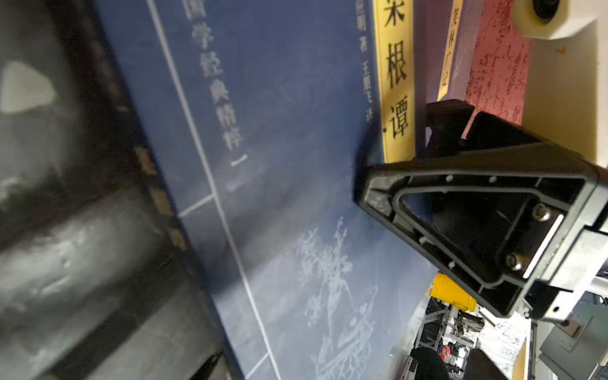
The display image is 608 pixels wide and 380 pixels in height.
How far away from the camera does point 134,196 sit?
0.309 ft

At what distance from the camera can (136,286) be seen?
0.103 m

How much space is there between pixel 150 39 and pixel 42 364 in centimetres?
7.4

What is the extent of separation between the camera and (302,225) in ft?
0.371

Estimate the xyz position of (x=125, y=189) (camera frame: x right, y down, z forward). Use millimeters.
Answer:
(-44, 0, 92)

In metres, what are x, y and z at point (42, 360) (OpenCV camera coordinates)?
(-0.059, 0.036, 0.087)

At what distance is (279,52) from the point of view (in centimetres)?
8.5

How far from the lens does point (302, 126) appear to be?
0.099m

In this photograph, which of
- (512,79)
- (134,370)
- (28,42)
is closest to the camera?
(28,42)

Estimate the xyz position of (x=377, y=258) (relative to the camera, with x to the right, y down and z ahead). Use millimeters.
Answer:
(37, 31, 163)

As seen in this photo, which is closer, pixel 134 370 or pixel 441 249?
pixel 134 370

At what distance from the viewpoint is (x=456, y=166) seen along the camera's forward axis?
4.70 inches

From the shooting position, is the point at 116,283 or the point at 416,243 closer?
the point at 116,283

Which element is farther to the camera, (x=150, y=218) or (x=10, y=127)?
(x=150, y=218)

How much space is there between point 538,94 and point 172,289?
179 mm

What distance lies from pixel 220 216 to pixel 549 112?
0.157 m

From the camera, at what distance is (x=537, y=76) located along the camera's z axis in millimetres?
153

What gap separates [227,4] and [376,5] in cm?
6.1

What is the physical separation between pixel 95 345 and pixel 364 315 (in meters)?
0.110

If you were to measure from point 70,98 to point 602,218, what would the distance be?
16.8cm

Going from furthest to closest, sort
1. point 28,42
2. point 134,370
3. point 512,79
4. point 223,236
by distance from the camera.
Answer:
point 512,79 > point 134,370 > point 223,236 > point 28,42

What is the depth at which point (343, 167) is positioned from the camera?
0.402 ft

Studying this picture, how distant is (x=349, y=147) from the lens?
0.400 ft
